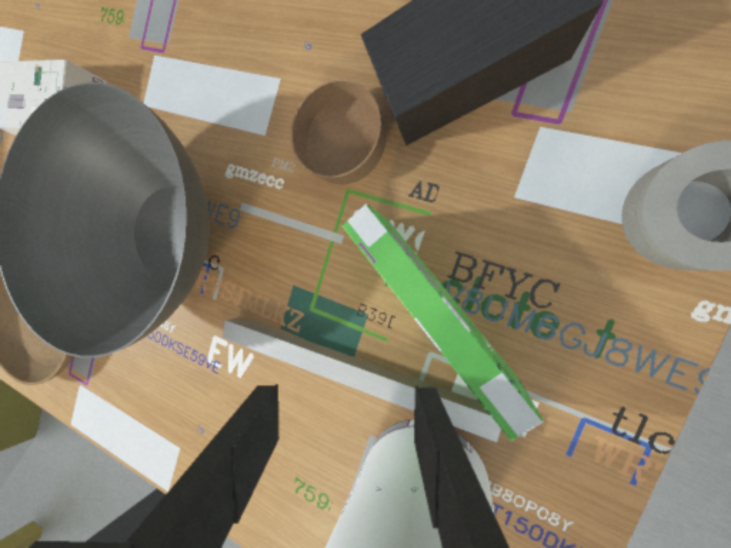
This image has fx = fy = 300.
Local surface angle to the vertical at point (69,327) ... 25°
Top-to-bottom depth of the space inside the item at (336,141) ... 1.7 cm
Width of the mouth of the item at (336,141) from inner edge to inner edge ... 5.7 cm
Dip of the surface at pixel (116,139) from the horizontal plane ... 51°
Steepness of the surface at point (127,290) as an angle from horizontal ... 43°
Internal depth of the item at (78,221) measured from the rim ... 6.0 cm
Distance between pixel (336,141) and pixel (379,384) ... 15.8 cm
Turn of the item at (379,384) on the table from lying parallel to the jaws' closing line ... 14°
